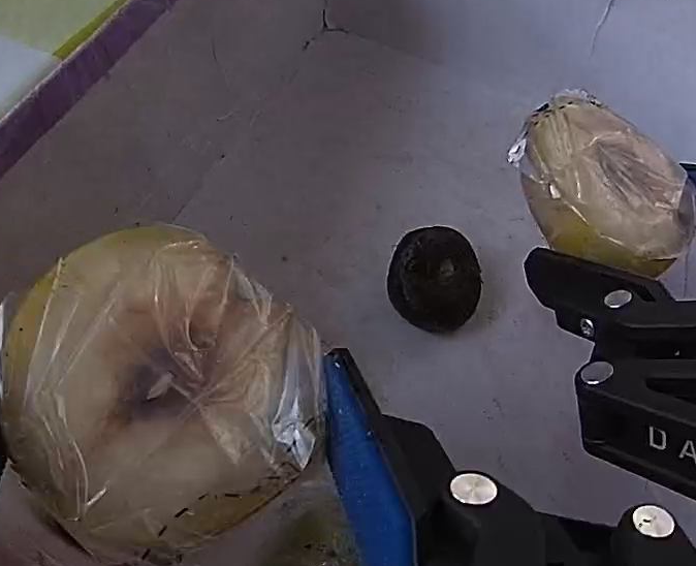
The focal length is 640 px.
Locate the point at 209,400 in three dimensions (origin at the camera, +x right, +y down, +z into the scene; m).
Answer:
(-0.023, 0.020, 0.106)

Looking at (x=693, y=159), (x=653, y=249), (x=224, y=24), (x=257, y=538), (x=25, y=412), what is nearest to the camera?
(x=25, y=412)

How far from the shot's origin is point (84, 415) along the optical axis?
98mm

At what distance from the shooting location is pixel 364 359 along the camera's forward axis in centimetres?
25.1

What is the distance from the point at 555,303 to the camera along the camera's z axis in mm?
168

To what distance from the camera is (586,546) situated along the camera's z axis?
82 millimetres

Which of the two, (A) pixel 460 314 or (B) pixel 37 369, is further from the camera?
(A) pixel 460 314

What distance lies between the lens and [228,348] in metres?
0.11

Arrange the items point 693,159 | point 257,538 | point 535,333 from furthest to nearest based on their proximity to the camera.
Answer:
1. point 693,159
2. point 535,333
3. point 257,538

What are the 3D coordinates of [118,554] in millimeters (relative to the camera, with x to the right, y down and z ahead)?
(-35, 46, 93)

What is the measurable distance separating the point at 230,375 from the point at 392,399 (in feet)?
0.47

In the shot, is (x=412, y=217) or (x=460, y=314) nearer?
(x=460, y=314)

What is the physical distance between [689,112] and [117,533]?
1.069ft

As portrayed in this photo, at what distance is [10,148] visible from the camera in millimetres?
148

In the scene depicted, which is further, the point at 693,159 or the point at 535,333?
the point at 693,159

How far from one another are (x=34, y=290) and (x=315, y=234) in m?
0.18

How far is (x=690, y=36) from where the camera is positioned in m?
0.27

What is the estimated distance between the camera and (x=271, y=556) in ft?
0.63

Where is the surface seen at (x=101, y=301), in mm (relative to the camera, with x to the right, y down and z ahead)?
(-44, 4, 108)

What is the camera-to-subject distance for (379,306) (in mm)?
264

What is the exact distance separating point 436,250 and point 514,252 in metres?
0.05

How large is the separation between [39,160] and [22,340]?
82mm

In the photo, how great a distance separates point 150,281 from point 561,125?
124mm
